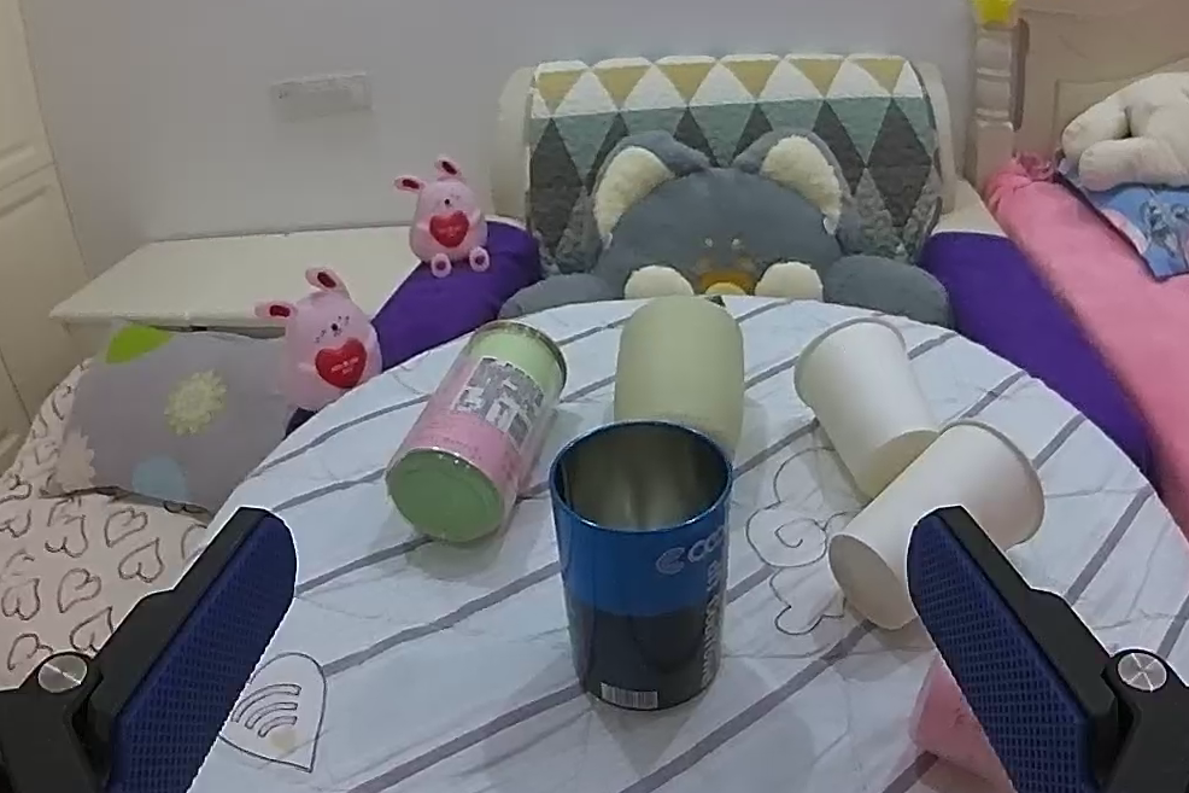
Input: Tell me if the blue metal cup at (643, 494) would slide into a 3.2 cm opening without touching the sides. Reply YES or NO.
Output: NO
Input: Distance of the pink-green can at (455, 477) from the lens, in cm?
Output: approx. 34.7 cm
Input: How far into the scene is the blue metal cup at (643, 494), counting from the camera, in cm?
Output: approx. 27.9 cm
